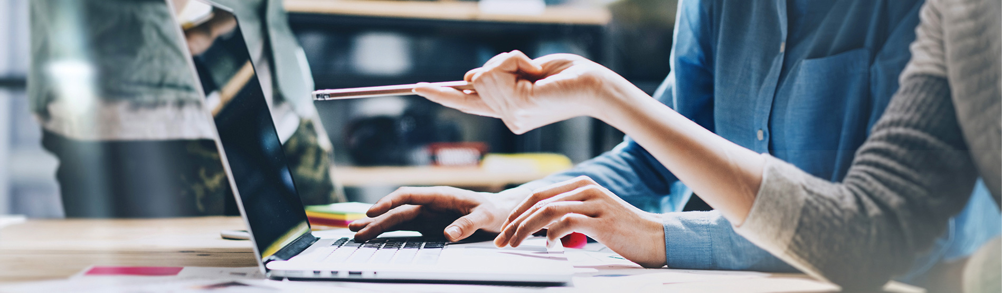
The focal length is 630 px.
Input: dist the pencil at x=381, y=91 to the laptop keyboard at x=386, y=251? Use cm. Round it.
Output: roughly 16 cm
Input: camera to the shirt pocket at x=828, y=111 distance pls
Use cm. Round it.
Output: roughly 58 cm
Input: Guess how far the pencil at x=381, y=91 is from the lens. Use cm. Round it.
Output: roughly 62 cm
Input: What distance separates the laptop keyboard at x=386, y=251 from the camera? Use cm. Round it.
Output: roughly 57 cm
